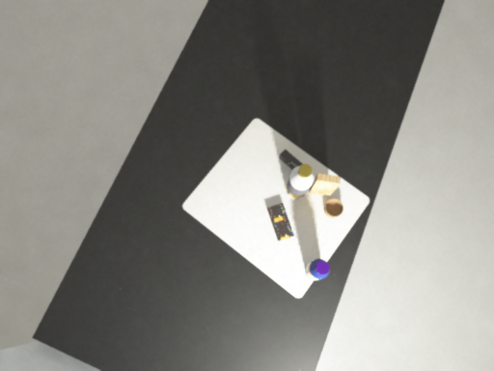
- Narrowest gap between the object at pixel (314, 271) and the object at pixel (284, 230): 7.4 cm
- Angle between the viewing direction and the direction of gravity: 15°
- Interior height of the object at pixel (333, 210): 2.0 cm
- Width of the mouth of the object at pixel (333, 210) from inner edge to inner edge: 4.4 cm
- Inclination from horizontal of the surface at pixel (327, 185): 88°
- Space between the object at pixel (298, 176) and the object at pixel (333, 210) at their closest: 5.5 cm
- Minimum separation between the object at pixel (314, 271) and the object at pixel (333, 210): 11.8 cm
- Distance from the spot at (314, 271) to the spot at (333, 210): 19.9 cm
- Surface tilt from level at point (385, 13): 0°
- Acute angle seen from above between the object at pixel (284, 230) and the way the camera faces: 19°
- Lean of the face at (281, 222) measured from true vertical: 90°
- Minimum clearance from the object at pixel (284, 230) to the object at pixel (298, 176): 2.5 cm
